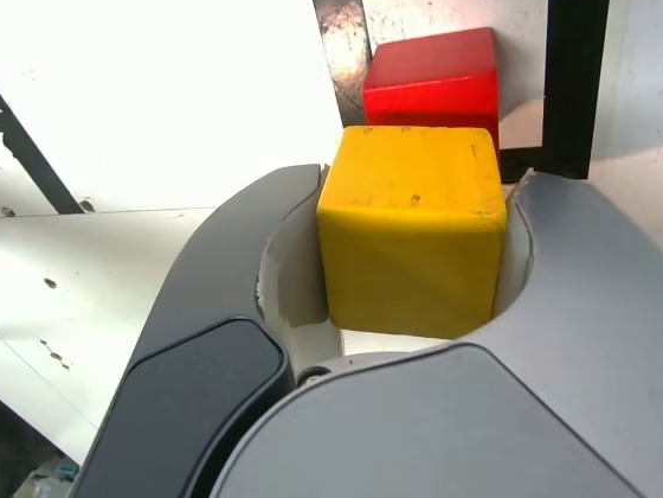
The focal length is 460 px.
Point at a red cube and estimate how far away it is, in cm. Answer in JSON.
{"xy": [436, 80], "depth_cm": 13.7}
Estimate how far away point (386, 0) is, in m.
0.163
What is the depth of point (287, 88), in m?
0.193
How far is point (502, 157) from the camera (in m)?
0.192
